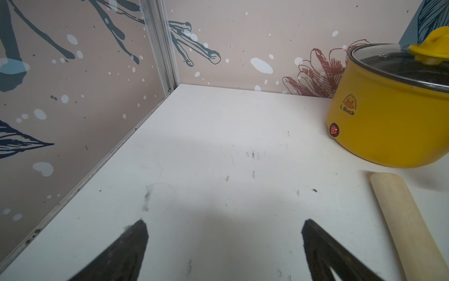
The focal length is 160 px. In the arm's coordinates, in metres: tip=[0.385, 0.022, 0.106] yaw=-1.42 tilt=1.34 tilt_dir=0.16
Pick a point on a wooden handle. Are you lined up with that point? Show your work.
Wooden handle: pixel (387, 183)
Going straight down, the gripper lands at: (224, 270)
Offset right in the image ≈ 0.207 m
Offset up in the image ≈ 0.077 m
Image right, in the arm's axes = (cos(yaw), sin(yaw)) = (cos(-1.42), sin(-1.42)) = (0.150, -0.989)
Image up, in the arm's axes = (-sin(yaw), cos(yaw)) = (0.989, 0.150)
Move = offset right × image right + offset up × image up = 0.207 × (0.150, -0.989) + 0.077 × (0.989, 0.150) = (0.107, -0.193) m
Target = tip + move = (0.385, 0.022) + (0.107, -0.193) = (0.492, -0.171) m
Length of the move = √(0.107² + (-0.193)²) = 0.221 m
Lined up (within 0.02 m)? 0.221 ≥ 0.02, so no
